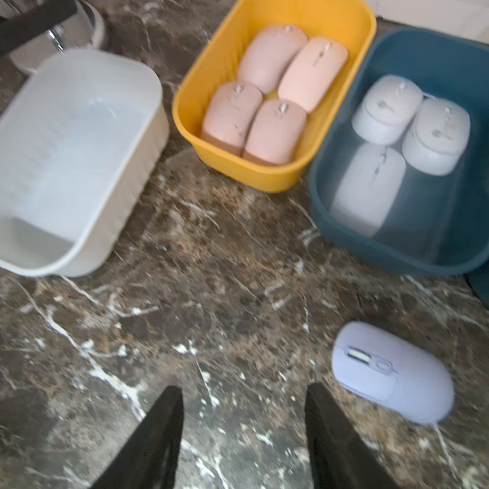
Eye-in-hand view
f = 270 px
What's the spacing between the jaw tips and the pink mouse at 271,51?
379mm, roughly.

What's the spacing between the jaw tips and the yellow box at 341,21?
412mm, roughly.

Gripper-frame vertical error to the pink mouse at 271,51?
Shift 136mm up.

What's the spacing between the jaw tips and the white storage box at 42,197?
373mm, roughly.

